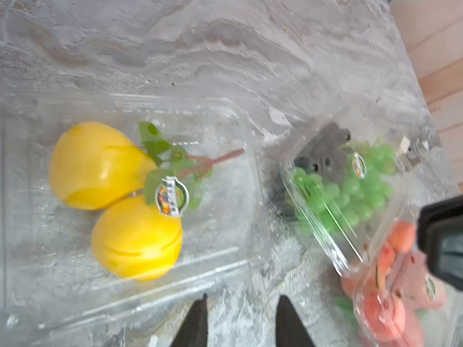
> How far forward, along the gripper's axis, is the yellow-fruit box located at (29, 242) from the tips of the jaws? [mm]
Approx. 82 millimeters.
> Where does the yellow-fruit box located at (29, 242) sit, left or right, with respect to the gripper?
Left, that's it.
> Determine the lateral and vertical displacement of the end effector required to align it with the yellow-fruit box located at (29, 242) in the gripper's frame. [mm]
Move 149 millimeters left and 49 millimeters down.
